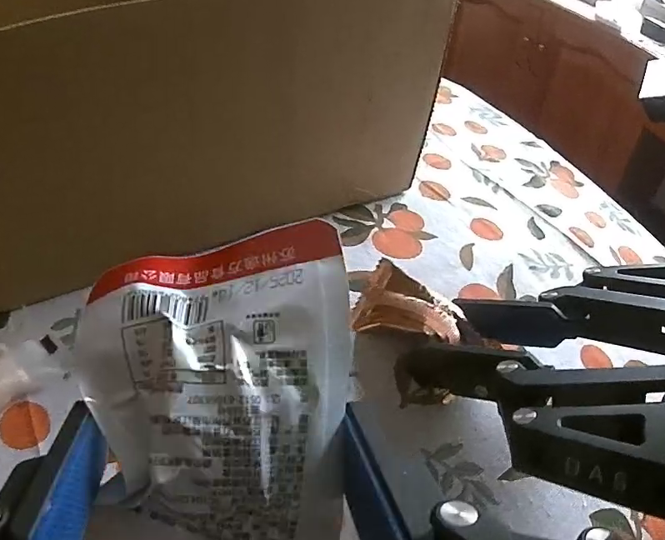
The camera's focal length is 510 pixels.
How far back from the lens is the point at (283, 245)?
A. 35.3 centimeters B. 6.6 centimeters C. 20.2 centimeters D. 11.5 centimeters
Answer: D
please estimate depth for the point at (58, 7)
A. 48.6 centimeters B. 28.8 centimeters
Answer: B
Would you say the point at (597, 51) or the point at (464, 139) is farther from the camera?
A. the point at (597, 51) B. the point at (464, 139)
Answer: A
